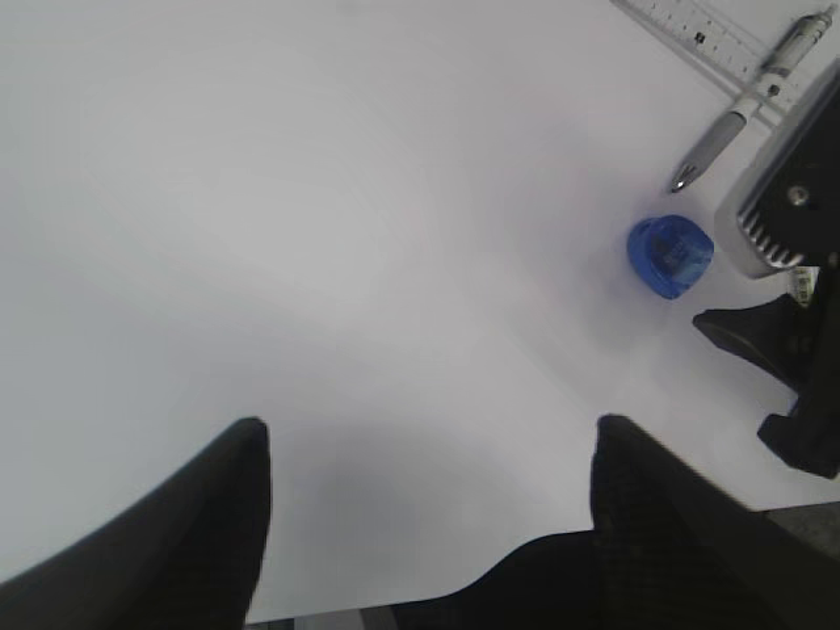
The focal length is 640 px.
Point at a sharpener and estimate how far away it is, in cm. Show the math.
Position in the image: (670, 256)
Opposite edges: (638, 222), (697, 280)
Apparent size = sqrt((697 - 638)**2 + (280 - 222)**2) = 83 px
Real size ~ 4.0 cm
Depth = focal length * real size / apparent size = 640 * 4.0 / 83 = 30.8 cm
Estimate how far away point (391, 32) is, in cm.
30.2
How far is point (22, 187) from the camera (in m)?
0.266
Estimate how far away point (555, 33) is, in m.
0.321
